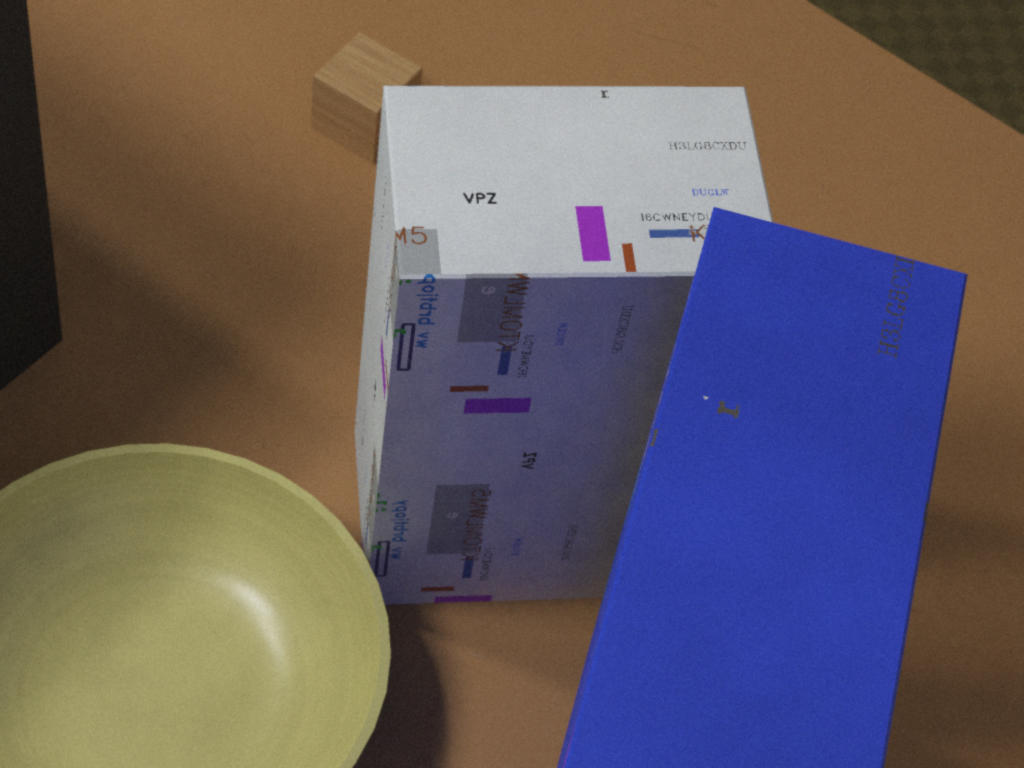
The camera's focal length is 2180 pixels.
Now determine: the block seen at (358, 93) or point (598, 435), which is farther from the camera? Answer in a sentence.
The farther one is the block seen at (358, 93).

Now determine: point (777, 553) or the box seen at (528, 322), which is farther from the camera? Answer in a sentence.
The farther one is the box seen at (528, 322).

Now determine: point (965, 624) or point (781, 745), which is farther from the camera? Answer in a sentence.
The farther one is point (965, 624).

Now determine: point (334, 426) or point (730, 764), which is farther from the camera? Answer in a sentence.
The farther one is point (334, 426).

